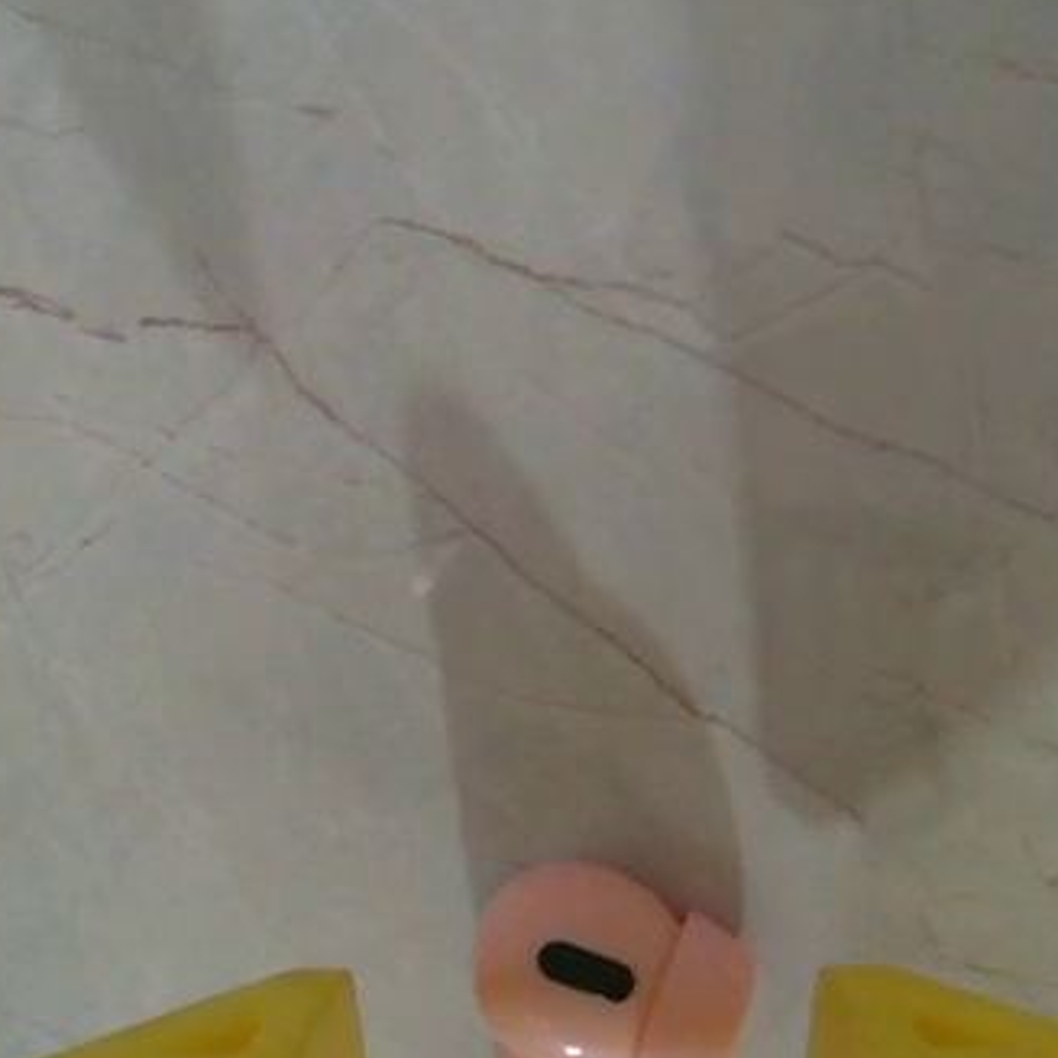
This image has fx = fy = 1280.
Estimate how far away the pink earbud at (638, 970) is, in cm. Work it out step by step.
Physical size: about 1.9 cm
Opposite edges: (499, 1043), (720, 928)
Apparent size = sqrt((720 - 499)^2 + (1043 - 928)^2) = 249 px
Distance = focal length * physical size / apparent size = 1280 * 1.9 / 249 = 9.8 cm
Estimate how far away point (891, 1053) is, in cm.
7.5
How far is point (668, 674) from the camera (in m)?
0.095
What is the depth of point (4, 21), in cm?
9.5
